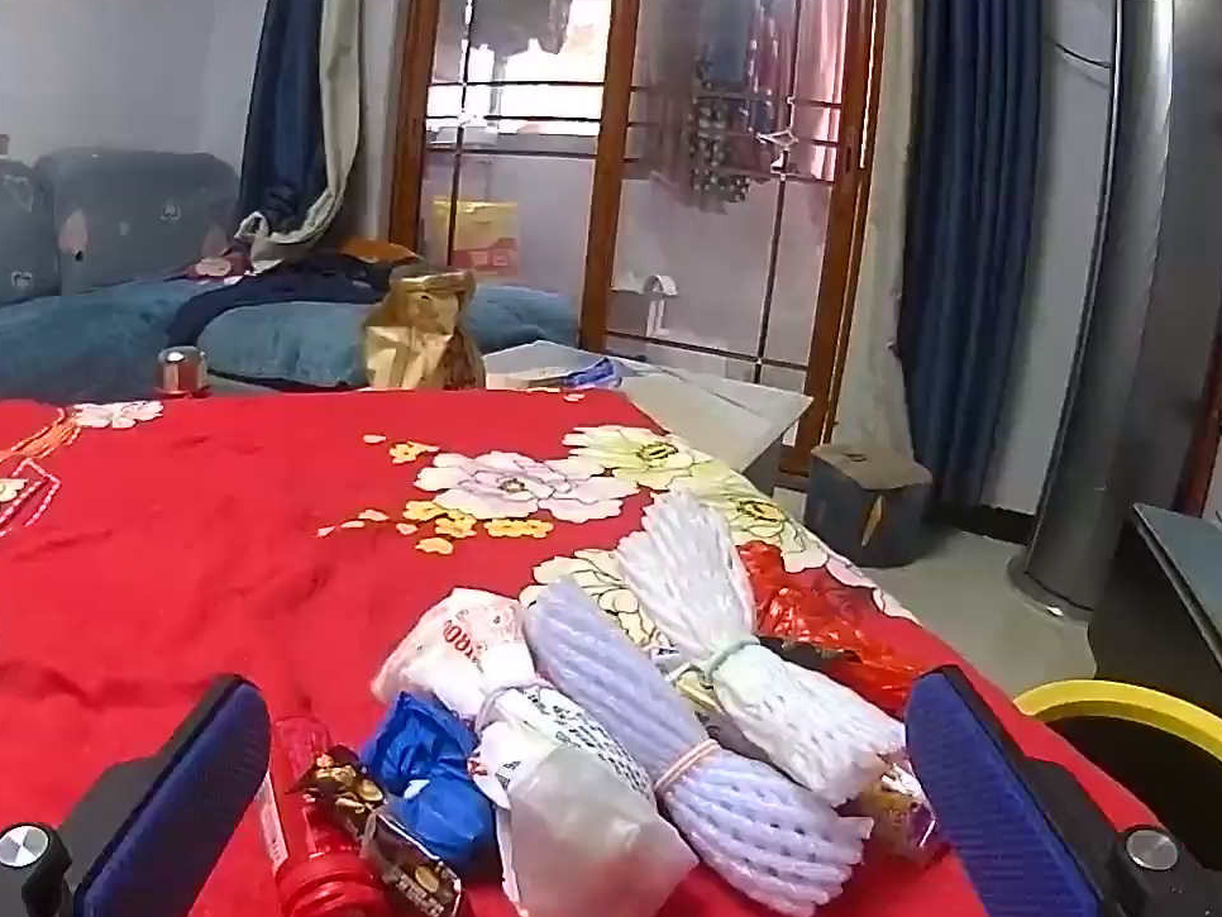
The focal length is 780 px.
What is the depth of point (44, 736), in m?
0.271
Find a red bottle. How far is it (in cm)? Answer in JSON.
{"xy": [314, 845], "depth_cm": 21.6}
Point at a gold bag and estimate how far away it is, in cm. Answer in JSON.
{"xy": [420, 334], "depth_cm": 113.1}
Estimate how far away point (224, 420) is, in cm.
68.1
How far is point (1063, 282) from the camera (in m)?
1.851
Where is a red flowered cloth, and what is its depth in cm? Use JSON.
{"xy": [98, 554], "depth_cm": 41.4}
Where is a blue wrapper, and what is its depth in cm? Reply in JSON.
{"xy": [434, 783], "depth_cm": 25.6}
